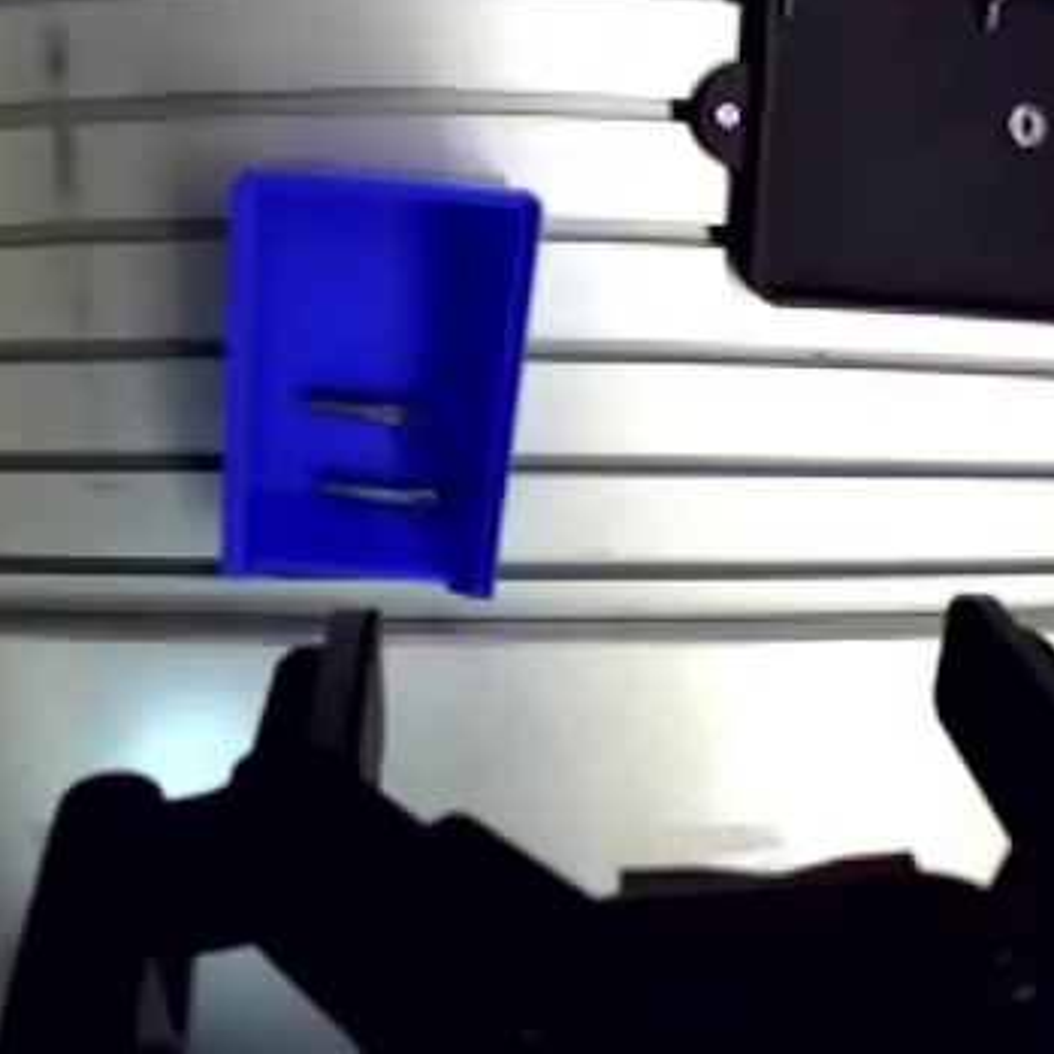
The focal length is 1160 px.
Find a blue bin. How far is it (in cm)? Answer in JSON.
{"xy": [382, 264], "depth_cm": 45.0}
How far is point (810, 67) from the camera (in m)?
0.420
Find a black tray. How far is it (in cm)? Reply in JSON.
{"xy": [937, 116], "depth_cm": 42.7}
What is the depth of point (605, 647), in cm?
50.8
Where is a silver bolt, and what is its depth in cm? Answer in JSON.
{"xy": [1028, 122], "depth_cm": 42.6}
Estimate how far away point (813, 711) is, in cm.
52.7
